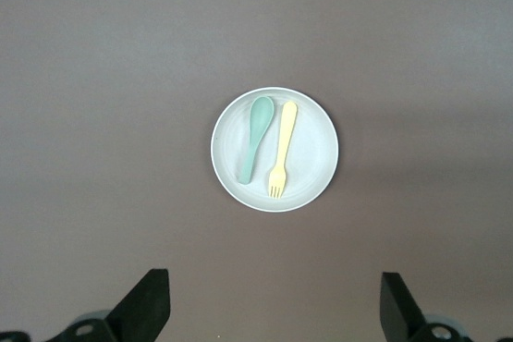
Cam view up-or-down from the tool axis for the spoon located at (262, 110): up
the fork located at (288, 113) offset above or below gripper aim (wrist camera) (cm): up: 9.5
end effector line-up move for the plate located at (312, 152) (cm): right: 3.3; up: 3.1
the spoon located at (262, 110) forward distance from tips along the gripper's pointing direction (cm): 39.8
